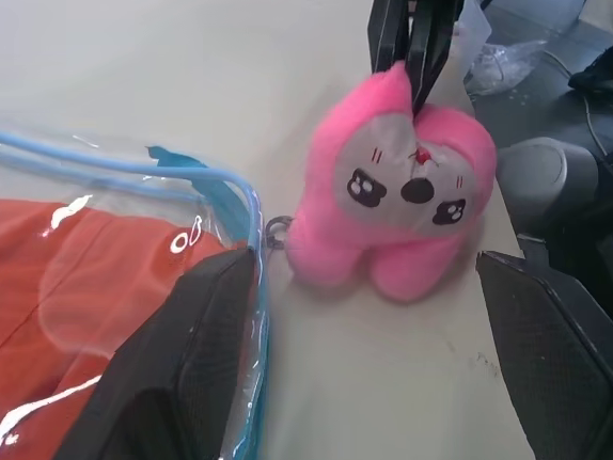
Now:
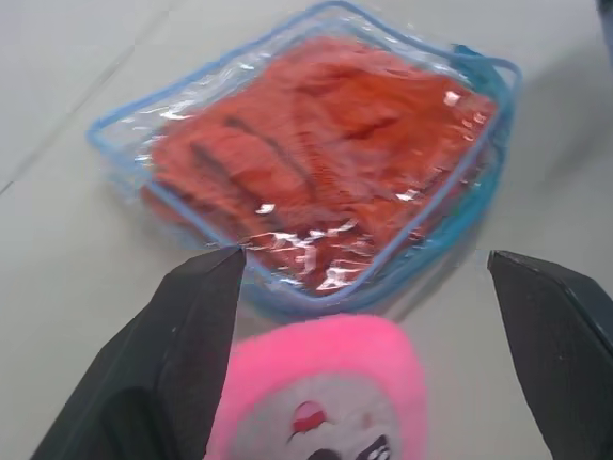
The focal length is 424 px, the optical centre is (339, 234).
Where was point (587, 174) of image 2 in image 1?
hidden
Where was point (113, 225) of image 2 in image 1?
out of view
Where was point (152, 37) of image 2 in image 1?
out of view
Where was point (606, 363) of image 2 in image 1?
on the gripper
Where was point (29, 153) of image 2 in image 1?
out of view
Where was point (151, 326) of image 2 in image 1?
on the gripper
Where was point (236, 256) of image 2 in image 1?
on the gripper
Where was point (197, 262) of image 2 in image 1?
on the gripper
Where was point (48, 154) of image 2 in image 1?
out of view
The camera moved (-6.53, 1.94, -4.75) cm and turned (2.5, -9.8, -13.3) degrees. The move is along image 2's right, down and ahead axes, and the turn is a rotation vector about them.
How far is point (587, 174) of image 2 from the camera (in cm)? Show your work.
Same point in image 1: hidden, so can't triangulate
Depth by eye ≈ 26.4 cm
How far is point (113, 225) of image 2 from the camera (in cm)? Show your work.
Same point in image 1: out of view, so can't triangulate
Depth by eye ≈ 22.6 cm
